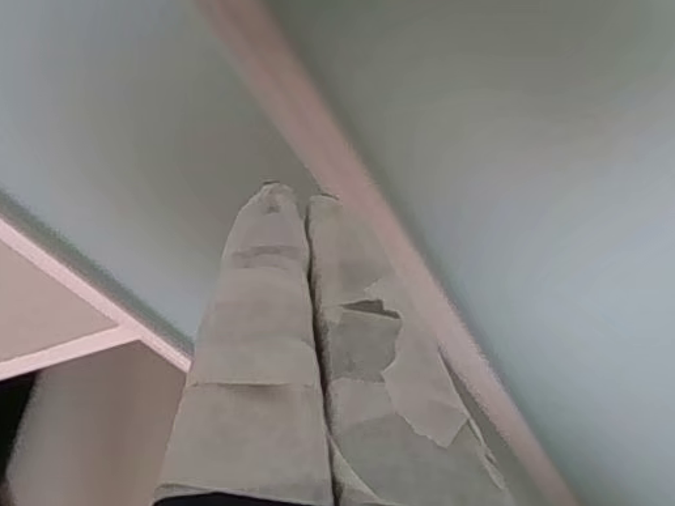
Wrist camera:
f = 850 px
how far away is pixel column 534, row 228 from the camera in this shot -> 26 cm.
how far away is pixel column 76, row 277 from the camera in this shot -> 30 cm.
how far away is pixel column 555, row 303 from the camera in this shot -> 29 cm.
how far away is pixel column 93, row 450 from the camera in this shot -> 99 cm.
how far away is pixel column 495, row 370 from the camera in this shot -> 33 cm.
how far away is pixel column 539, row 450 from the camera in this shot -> 41 cm.
